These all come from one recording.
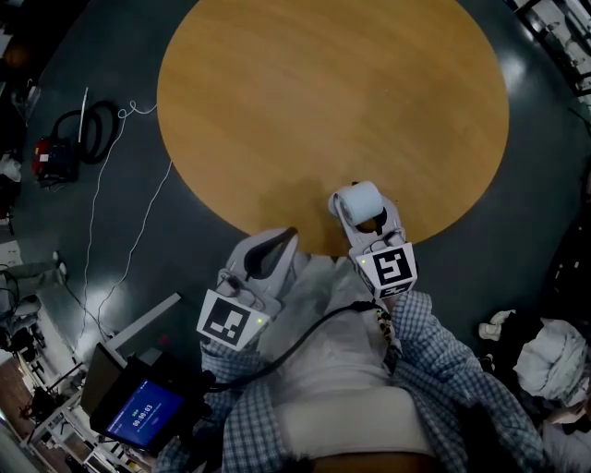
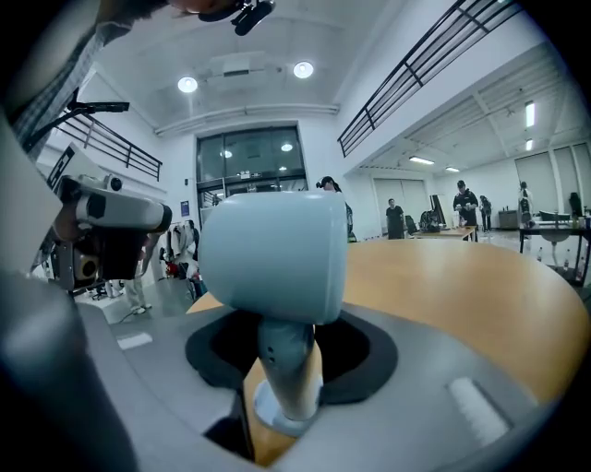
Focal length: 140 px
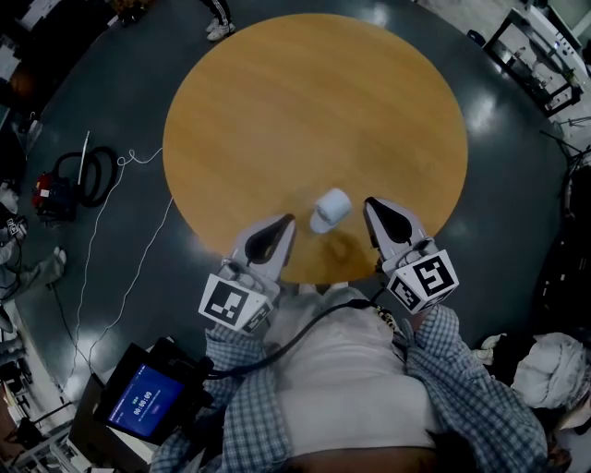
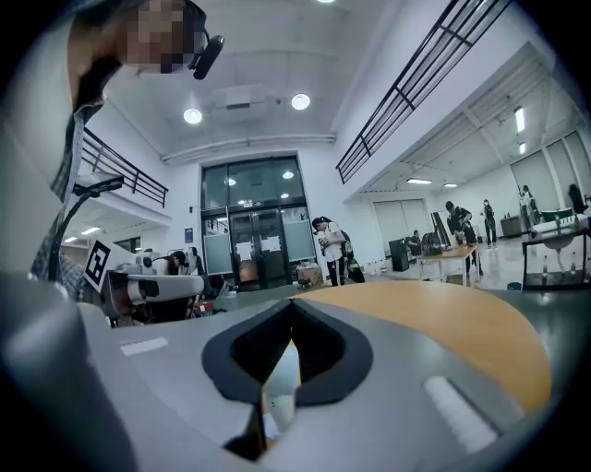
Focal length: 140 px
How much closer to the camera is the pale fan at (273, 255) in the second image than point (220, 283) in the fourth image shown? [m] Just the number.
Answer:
3.20
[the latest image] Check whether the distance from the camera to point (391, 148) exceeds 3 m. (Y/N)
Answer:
N
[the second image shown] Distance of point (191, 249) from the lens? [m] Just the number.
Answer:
2.75
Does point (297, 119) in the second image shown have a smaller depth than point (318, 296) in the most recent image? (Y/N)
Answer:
N
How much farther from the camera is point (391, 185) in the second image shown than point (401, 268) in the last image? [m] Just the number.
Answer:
0.70
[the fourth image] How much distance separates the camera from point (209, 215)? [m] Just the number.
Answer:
3.47
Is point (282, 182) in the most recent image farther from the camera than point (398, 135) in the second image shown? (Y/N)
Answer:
Y
